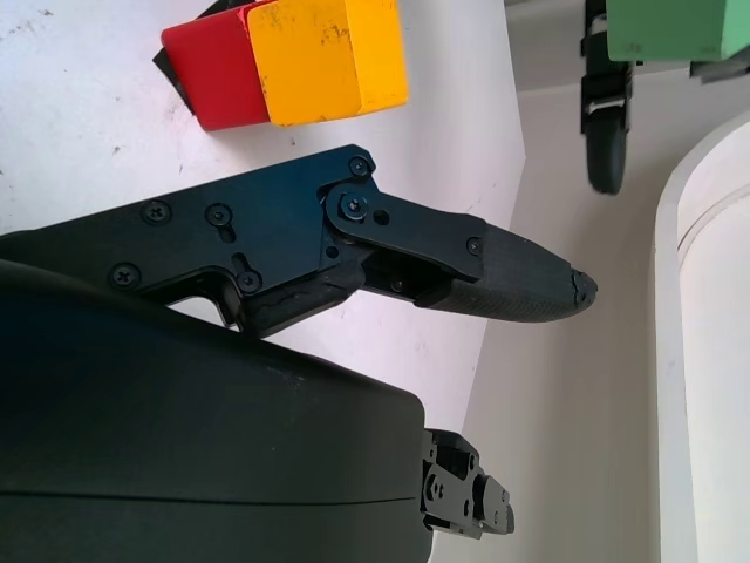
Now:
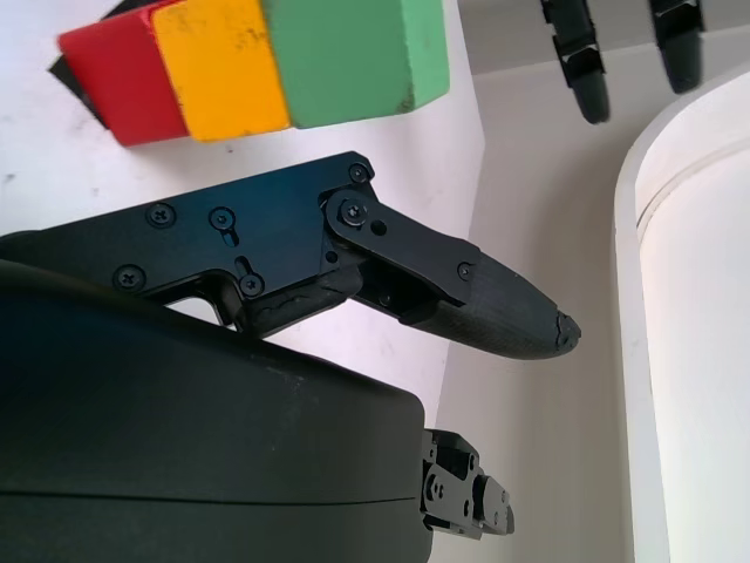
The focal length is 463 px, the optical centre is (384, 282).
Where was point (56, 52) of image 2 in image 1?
[160, 44]
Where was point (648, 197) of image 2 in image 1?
[691, 220]
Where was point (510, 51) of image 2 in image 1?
[554, 69]
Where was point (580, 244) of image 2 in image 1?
[617, 264]
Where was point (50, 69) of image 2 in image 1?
[154, 59]
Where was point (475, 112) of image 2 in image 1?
[517, 126]
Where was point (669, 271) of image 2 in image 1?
[710, 295]
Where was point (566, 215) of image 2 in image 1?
[604, 234]
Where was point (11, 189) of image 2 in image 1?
[115, 161]
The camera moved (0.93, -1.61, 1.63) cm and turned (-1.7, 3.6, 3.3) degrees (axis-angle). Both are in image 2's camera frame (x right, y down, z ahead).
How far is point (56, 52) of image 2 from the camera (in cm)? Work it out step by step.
In image 1: (160, 44)
Lens distortion: small
Corrected for the turn = (160, 44) rotated by (1.7, -3.6, -3.3) degrees = (104, 33)
Disparity in x = 104 - 56 = 48 px
Pixels from centre = 104 - 384 = -280 px
Depth = (focal length * move right - pixels from centre * move ahead) / disparity = (463 * 0.93 - (-280) * 1.63) / 48 = (430.59 - (-456.4)) / 48 = 886.99 / 48 = 18.5 cm
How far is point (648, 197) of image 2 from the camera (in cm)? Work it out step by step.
In image 1: (691, 220)
Lens distortion: small
Corrected for the turn = (691, 220) rotated by (1.7, -3.6, -3.3) degrees = (648, 192)
Disparity in y = 192 - 197 = -5 px, too small to triangulate
Depth by eye: about 126.5 cm
